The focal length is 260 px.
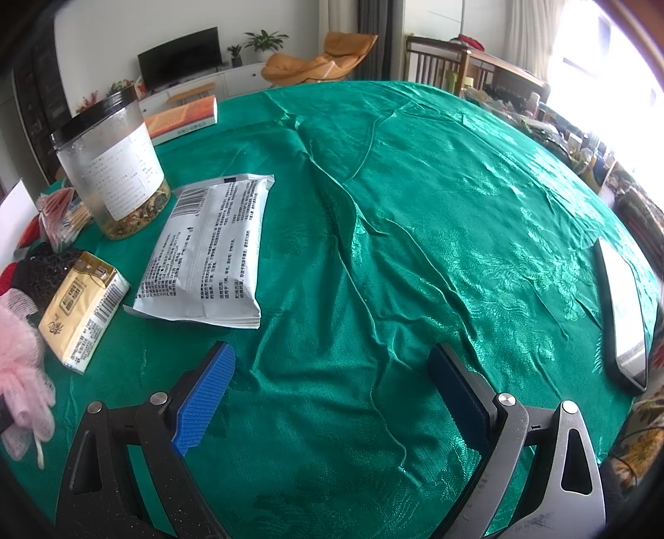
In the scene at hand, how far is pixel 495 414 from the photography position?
59mm

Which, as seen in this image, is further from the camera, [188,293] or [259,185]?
[259,185]

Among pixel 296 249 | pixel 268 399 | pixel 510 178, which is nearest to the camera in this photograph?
pixel 268 399

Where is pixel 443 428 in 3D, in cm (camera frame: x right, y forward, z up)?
(5.0, 9.0, -6.7)

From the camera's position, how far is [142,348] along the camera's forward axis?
114 millimetres

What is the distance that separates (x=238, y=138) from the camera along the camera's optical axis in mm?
268

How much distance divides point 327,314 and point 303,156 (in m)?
0.161

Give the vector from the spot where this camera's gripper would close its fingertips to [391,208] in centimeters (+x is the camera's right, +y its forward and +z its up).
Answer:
(4.4, 4.8, 8.4)

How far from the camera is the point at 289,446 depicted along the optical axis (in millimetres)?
89

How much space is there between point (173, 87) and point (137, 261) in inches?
109.62

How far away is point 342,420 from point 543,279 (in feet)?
0.536

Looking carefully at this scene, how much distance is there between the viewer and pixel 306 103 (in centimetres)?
35.2

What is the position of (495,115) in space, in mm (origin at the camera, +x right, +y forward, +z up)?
(518, 555, 497)

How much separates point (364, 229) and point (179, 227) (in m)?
0.120

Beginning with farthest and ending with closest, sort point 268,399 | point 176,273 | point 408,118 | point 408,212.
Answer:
point 408,118, point 408,212, point 176,273, point 268,399

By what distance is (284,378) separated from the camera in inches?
4.25

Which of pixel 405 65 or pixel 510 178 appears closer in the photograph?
pixel 510 178

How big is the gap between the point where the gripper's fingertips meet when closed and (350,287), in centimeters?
3.2

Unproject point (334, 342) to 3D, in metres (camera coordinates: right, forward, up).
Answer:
(0.003, 0.117, -0.032)

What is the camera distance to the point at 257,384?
106 millimetres

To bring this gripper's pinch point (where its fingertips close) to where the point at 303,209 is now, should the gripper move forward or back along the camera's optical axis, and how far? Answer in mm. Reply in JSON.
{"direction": "forward", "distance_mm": 48}

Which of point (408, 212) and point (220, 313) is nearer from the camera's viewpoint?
point (220, 313)

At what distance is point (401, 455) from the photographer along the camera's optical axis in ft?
0.278

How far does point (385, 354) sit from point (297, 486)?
72mm

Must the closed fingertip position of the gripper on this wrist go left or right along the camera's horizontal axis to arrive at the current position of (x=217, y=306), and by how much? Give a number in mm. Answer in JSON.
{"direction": "left", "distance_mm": 56}

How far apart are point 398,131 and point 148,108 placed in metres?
2.834

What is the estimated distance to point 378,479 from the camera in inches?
3.11
